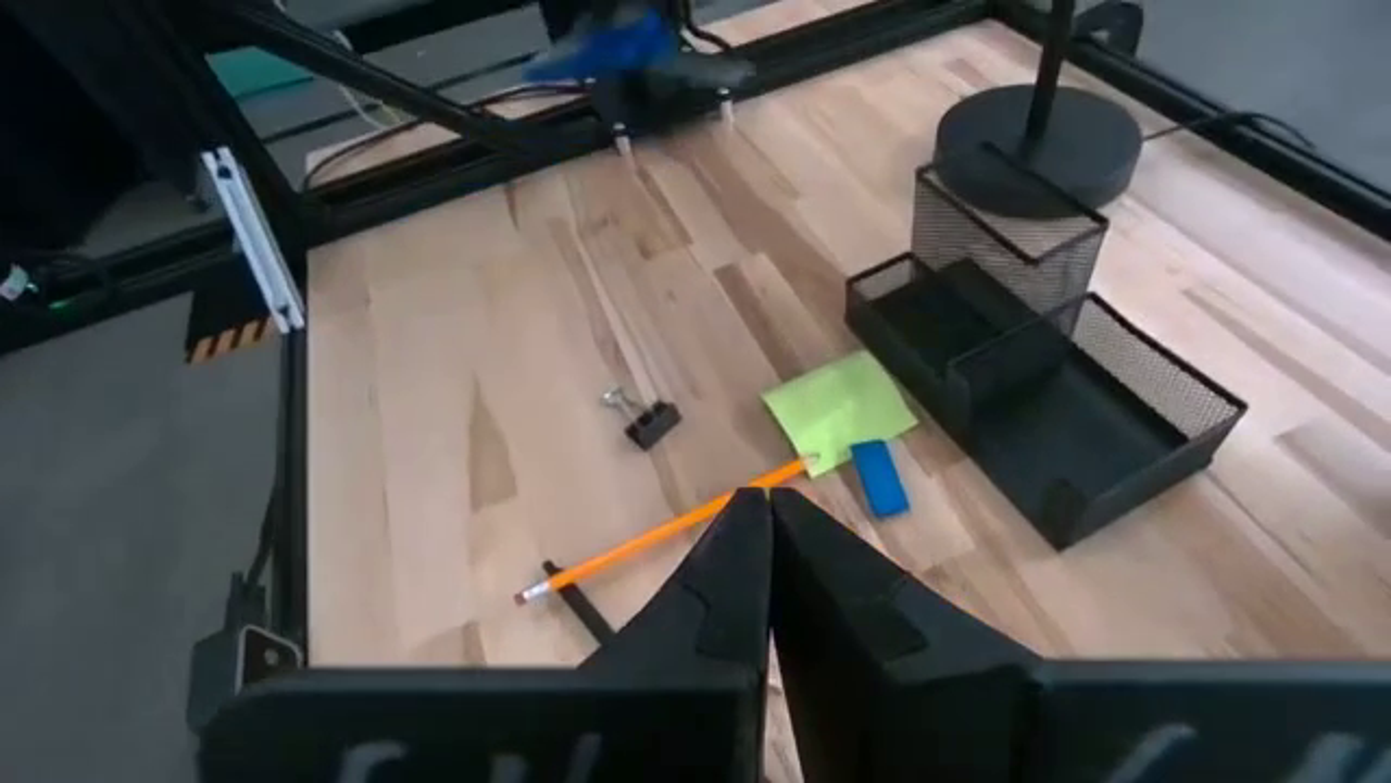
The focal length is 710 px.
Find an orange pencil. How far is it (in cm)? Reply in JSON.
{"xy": [648, 536], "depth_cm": 39.2}
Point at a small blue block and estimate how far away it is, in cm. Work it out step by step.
Position in the image: (885, 496)
Endpoints: (867, 442), (892, 514)
Span in the image = √((892 - 867)² + (514 - 442)²) = 76 px
Real span ≈ 4.6 cm
Distance = focal length × real span / span in the image = 710 × 4.6 / 76 = 43.0 cm
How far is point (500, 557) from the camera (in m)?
0.412
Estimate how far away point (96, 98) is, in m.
2.291
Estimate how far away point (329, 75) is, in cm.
55.6
